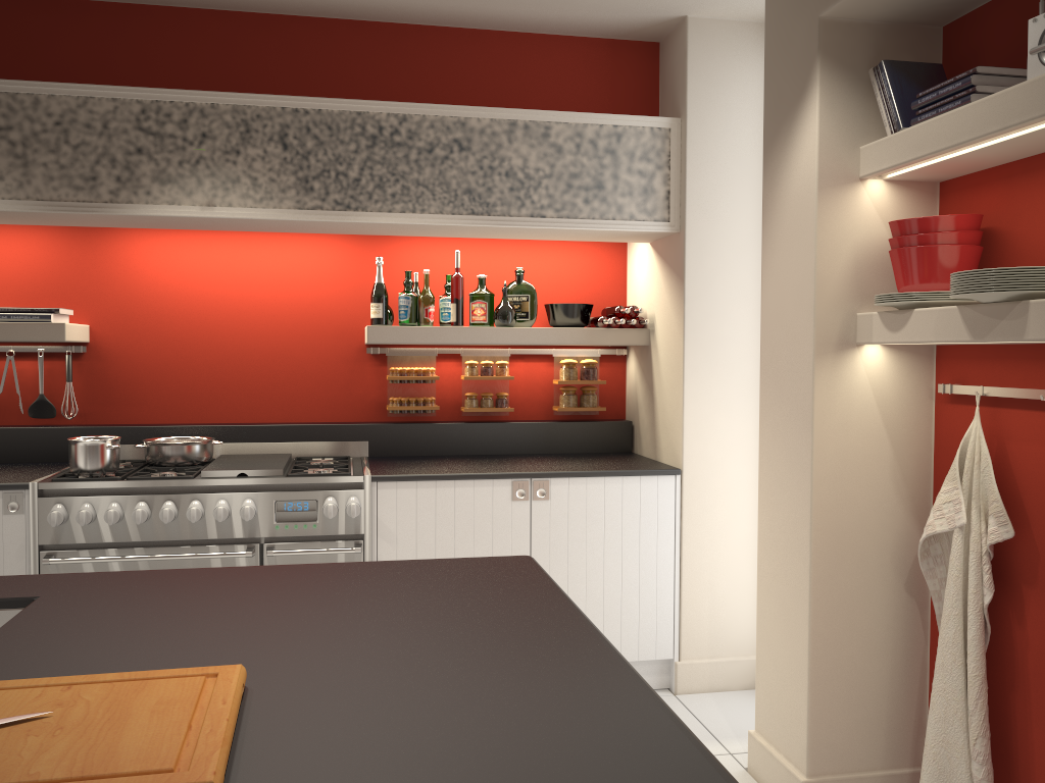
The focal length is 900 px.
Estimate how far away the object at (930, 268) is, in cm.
273.1
